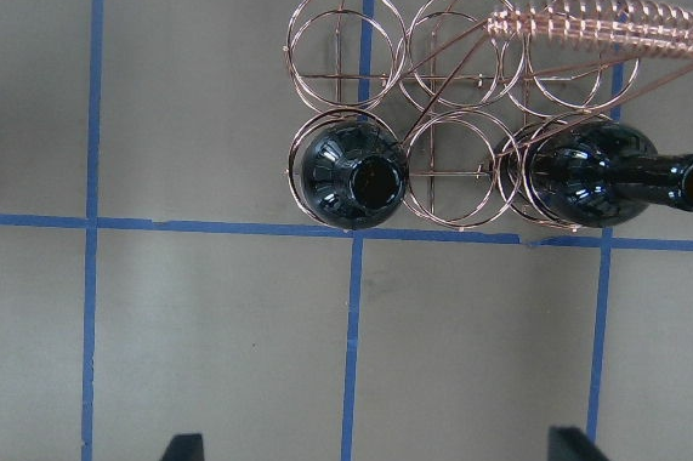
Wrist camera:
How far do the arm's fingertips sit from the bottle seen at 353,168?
about 14.0 centimeters
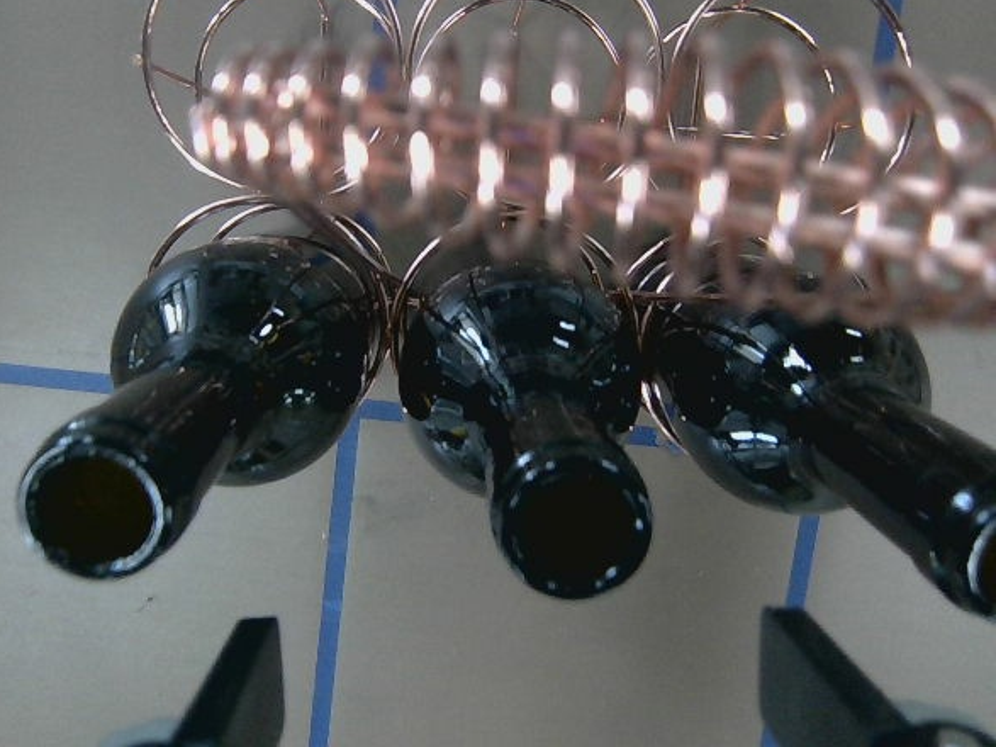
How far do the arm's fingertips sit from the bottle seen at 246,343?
about 9.2 centimeters
